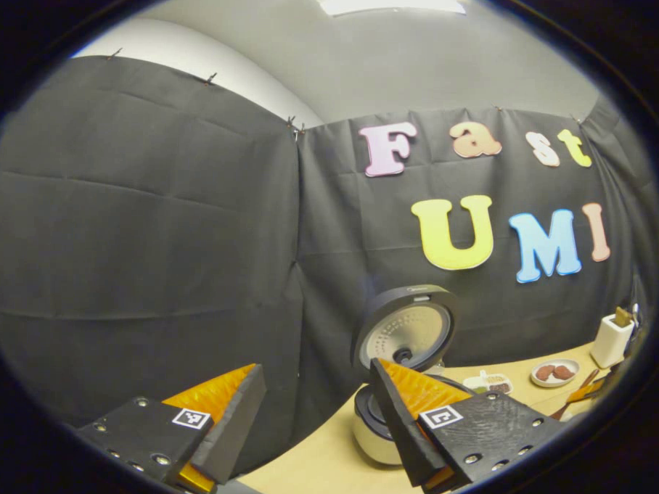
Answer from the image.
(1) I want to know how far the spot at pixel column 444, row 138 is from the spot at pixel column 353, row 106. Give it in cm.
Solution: 242.9 cm.
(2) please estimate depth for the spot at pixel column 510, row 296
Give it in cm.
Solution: 71.3 cm.
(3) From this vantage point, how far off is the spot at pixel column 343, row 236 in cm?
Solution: 103.8 cm.
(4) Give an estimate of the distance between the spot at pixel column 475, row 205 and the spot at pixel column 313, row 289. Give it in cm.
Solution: 83.1 cm.
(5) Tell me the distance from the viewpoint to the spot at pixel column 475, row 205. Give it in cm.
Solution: 82.1 cm.
